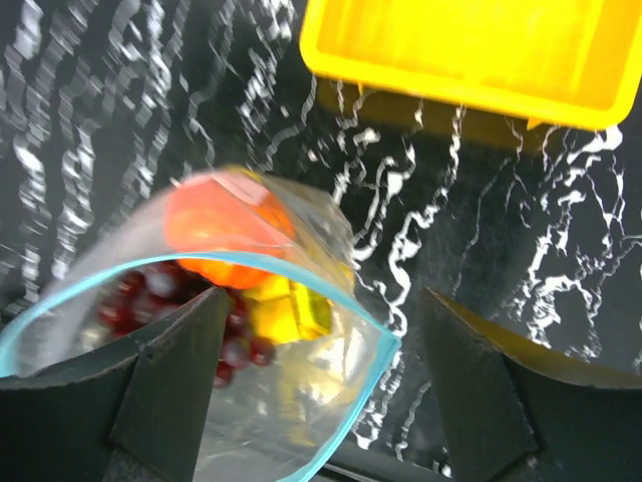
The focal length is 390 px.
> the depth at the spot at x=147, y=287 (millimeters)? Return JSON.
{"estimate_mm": 238}
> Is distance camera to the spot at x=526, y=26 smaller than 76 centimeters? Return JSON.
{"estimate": true}
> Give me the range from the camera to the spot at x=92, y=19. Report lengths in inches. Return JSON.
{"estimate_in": 14.9}
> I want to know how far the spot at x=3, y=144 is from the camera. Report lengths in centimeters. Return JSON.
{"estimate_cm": 39.9}
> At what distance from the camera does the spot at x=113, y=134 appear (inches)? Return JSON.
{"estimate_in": 15.2}
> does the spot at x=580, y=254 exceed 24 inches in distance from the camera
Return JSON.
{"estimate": false}
